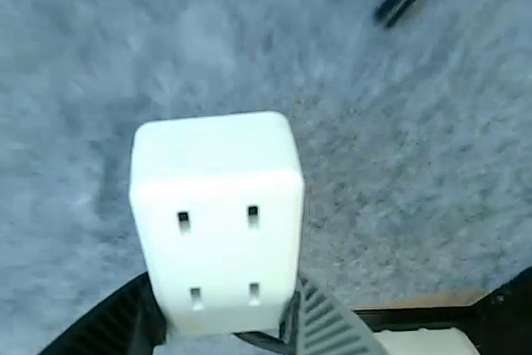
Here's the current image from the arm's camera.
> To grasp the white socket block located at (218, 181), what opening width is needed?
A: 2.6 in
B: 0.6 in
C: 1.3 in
C
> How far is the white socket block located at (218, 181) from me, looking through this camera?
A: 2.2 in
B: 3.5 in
B
